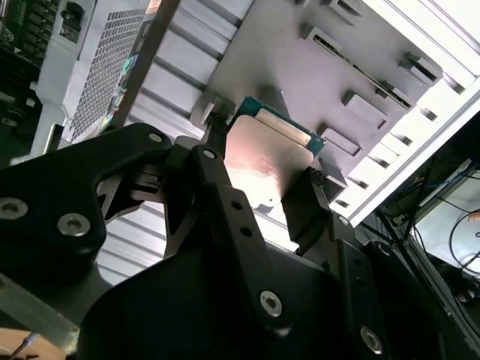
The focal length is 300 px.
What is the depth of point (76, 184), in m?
0.073
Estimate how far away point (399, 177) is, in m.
0.410
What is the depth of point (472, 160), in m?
1.022
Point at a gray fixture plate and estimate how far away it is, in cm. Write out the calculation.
Location: (267, 52)
Opposite edges: (244, 20), (401, 117)
Apparent size = sqrt((401 - 244)^2 + (117 - 20)^2) = 185 px
Real size: about 21.6 cm
Depth = focal length * real size / apparent size = 300 * 21.6 / 185 = 35.0 cm
